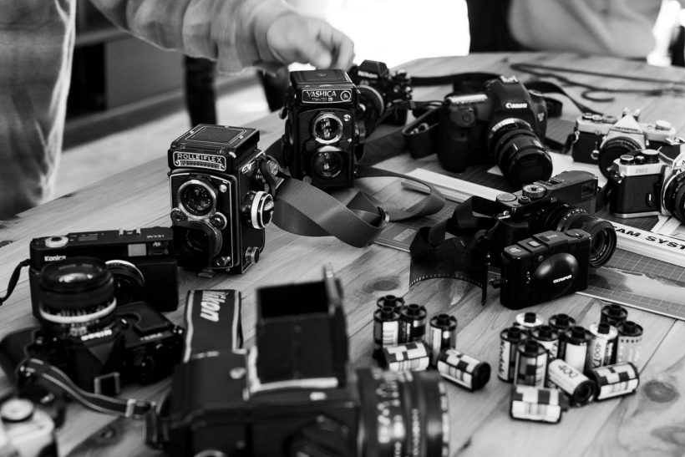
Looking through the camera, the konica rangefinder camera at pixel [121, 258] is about 1.23 m away.
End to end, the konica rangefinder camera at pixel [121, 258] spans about 0.13 m.
